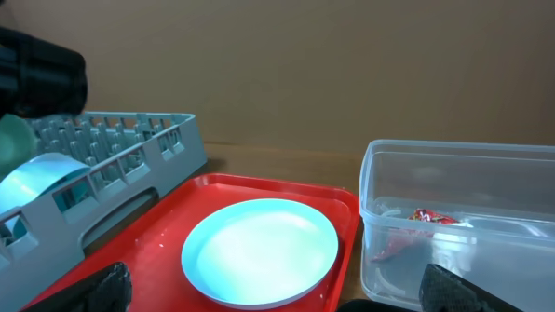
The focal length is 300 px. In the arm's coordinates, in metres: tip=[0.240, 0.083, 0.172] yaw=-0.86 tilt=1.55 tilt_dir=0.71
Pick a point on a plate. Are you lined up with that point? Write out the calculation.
Plate: pixel (259, 250)
Spot straight below the gripper: below the picture
Error right in the picture ≈ -0.034 m
Error up in the picture ≈ 0.219 m
Picture right, in the arm's axes = (cos(yaw), sin(yaw)) = (cos(-0.86), sin(-0.86)) = (0.652, -0.758)
Picture up, in the arm's axes = (-sin(yaw), cos(yaw)) = (0.758, 0.652)
Move = error right * picture right + error up * picture up = -0.034 * (0.652, -0.758) + 0.219 * (0.758, 0.652) = (0.144, 0.169) m
Target = tip + move = (0.240, 0.083) + (0.144, 0.169) = (0.384, 0.252) m
Distance to move = sqrt(0.144^2 + 0.169^2) = 0.222 m
Lined up (within 0.02 m)? 0.222 >= 0.02, so no
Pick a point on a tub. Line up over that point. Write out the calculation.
Tub: pixel (465, 214)
Spot straight below the gripper: below the picture
Error right in the picture ≈ 0.238 m
Error up in the picture ≈ 0.261 m
Picture right, in the arm's axes = (cos(yaw), sin(yaw)) = (cos(-0.86), sin(-0.86)) = (0.652, -0.758)
Picture up, in the arm's axes = (-sin(yaw), cos(yaw)) = (0.758, 0.652)
Move = error right * picture right + error up * picture up = 0.238 * (0.652, -0.758) + 0.261 * (0.758, 0.652) = (0.353, -0.010) m
Target = tip + move = (0.240, 0.083) + (0.353, -0.010) = (0.593, 0.073) m
Distance to move = sqrt(0.353^2 + (-0.010)^2) = 0.353 m
Already lined up (within 0.02 m)? 0.353 >= 0.02, so no
